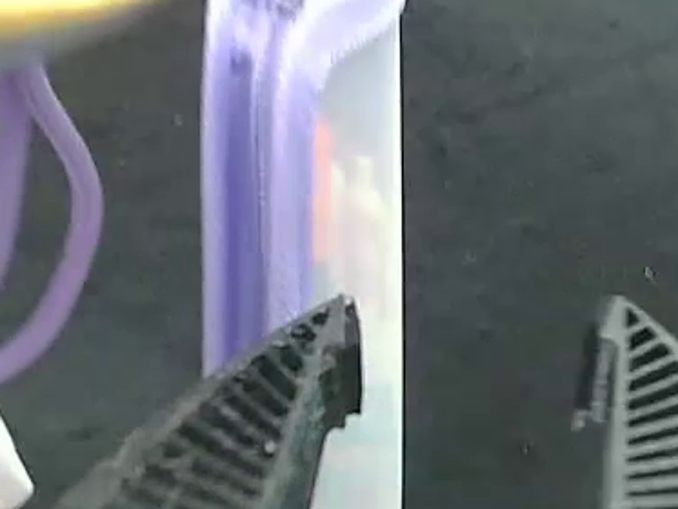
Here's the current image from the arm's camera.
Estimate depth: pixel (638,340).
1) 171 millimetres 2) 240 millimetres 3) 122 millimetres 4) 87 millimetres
3)
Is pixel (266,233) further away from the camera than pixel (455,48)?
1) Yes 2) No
2)
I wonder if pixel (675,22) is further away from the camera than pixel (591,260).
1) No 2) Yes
2)
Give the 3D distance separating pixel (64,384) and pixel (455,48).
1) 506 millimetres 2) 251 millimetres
2)
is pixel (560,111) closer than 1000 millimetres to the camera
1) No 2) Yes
2)
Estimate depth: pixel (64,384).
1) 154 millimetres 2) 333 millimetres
2)
